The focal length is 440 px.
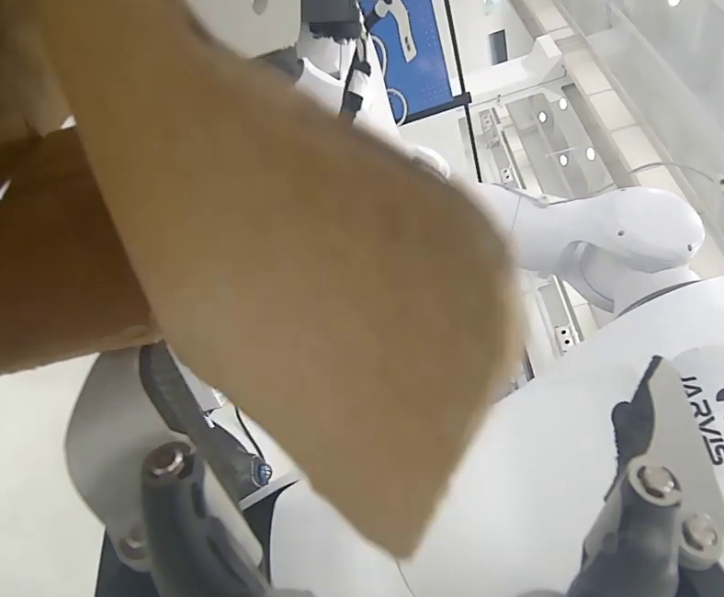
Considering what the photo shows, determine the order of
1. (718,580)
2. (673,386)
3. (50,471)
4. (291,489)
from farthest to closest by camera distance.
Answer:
(291,489) → (50,471) → (673,386) → (718,580)

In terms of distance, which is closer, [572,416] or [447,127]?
[572,416]

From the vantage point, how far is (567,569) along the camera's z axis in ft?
1.045

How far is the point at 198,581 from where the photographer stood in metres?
0.061

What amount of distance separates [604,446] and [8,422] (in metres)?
0.427

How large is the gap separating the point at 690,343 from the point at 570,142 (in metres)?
6.120

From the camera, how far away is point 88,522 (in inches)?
12.79

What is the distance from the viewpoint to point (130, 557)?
0.075 meters

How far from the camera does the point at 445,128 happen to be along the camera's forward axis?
362.7 centimetres

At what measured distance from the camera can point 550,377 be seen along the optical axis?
1.306 feet

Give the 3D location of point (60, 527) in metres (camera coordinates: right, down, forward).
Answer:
(-0.208, 0.156, 0.304)

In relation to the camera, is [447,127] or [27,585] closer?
[27,585]

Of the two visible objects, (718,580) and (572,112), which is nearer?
(718,580)

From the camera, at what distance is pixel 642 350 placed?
0.330 meters

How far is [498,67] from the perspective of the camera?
569.9 cm

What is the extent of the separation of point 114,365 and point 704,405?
346mm

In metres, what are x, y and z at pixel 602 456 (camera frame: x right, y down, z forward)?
(0.192, 0.126, 0.320)

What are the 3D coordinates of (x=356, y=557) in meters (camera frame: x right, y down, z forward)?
(-0.008, 0.273, 0.445)

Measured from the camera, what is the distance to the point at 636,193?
1.474 ft

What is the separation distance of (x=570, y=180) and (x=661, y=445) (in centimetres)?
611.6

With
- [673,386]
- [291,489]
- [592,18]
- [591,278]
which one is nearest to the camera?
[673,386]

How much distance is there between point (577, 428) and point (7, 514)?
1.346ft

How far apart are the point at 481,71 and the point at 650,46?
2.007 metres
